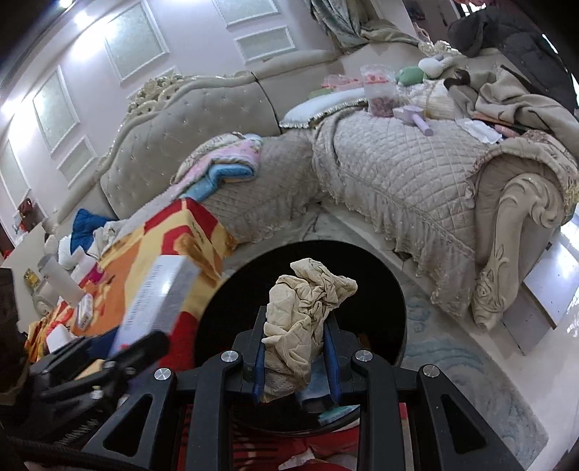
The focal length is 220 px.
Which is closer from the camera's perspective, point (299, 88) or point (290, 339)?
point (290, 339)

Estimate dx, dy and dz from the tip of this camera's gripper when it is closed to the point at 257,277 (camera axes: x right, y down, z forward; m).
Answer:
(-0.041, -0.012, 0.136)

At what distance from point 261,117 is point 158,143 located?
772 millimetres

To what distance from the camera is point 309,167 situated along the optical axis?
1067mm

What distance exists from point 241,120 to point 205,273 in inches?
56.78

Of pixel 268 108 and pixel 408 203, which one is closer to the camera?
pixel 408 203

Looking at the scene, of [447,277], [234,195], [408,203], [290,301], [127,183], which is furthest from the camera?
[127,183]

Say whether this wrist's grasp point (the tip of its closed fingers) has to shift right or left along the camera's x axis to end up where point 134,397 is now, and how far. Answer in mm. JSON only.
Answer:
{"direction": "left", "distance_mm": 52}

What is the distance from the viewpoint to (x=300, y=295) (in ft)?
0.342

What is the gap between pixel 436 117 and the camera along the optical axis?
2.005 feet

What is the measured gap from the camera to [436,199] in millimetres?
448

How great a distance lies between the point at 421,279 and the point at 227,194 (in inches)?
35.34

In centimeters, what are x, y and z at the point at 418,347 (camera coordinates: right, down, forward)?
(36.6, 25.9, 52.7)

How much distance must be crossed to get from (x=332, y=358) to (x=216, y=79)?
187.8 centimetres

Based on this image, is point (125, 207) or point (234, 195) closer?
point (234, 195)

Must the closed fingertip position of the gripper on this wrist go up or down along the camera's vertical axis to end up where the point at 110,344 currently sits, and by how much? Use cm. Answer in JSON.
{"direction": "down", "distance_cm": 3.6}

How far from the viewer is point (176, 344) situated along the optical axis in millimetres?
192

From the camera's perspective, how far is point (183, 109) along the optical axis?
118.0 centimetres

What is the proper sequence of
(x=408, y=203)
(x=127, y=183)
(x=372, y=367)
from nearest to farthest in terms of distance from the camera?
(x=372, y=367)
(x=408, y=203)
(x=127, y=183)

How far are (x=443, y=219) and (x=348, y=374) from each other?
0.528 m

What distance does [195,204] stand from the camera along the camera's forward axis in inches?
21.65

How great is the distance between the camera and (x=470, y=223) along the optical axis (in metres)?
0.382

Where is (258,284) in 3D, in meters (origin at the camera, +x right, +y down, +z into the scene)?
(-0.039, 0.033, 0.266)

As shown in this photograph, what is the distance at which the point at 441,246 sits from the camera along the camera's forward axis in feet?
1.595

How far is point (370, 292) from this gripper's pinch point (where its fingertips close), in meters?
0.118

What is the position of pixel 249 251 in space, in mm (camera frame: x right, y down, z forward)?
(-215, -30, 1140)

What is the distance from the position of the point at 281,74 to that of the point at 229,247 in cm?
152.6
